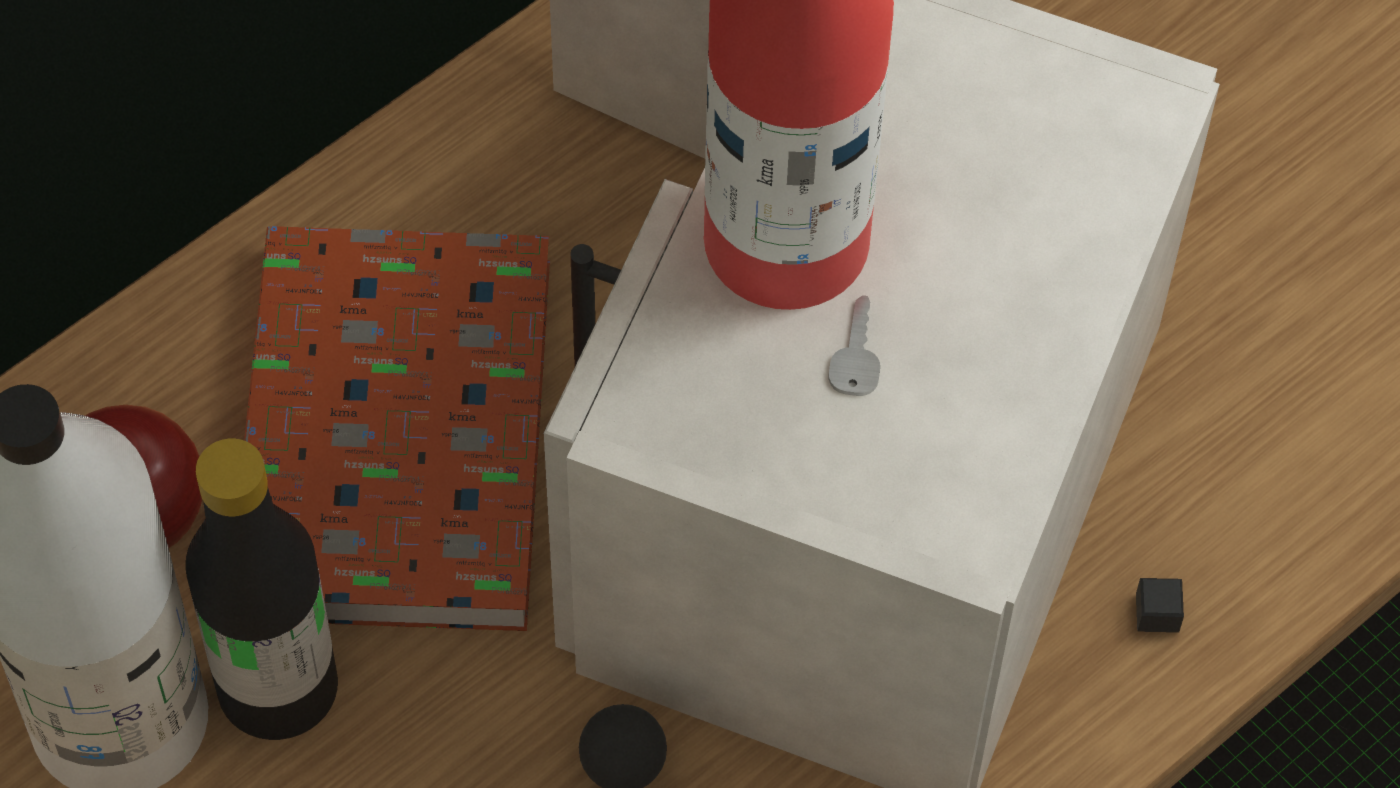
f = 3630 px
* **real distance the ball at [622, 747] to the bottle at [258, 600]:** 0.2 m
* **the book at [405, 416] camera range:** 1.8 m
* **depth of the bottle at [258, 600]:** 1.7 m
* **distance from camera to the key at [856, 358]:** 1.6 m
